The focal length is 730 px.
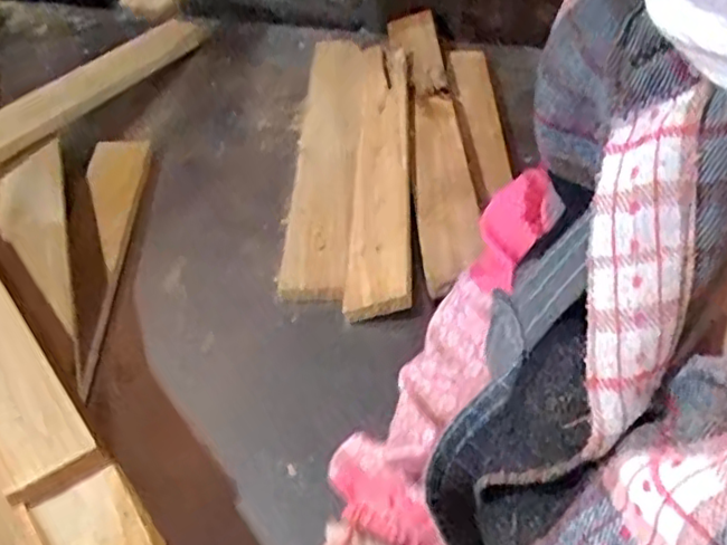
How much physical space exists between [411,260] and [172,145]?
18.65 inches

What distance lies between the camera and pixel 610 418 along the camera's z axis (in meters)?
0.205

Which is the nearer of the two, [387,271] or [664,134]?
[664,134]

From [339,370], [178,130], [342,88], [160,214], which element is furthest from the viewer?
[178,130]

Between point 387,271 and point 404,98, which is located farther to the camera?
point 404,98

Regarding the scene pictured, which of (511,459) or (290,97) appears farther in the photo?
(290,97)

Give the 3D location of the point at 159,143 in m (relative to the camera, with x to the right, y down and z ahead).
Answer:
(-0.282, -0.178, 1.010)

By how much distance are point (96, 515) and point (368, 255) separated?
0.374 m

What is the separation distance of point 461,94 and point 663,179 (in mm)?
815

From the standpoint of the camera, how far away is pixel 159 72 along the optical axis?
45.72 inches

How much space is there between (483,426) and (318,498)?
388mm

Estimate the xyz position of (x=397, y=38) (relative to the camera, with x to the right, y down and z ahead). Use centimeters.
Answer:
(5.2, -35.5, 111.0)

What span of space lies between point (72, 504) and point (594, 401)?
1.435 feet

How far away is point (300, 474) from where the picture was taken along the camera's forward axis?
2.080 feet

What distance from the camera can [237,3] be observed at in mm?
1277

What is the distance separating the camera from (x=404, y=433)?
40.9 cm

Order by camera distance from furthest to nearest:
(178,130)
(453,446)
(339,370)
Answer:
1. (178,130)
2. (339,370)
3. (453,446)

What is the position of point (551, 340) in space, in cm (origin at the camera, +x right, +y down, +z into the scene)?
(6.7, 2.4, 25.9)

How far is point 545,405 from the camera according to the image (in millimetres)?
244

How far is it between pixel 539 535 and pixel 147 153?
86.3 centimetres

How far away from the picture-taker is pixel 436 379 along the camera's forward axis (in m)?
0.415

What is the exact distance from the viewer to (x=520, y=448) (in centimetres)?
23.9

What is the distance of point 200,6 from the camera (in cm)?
120.8
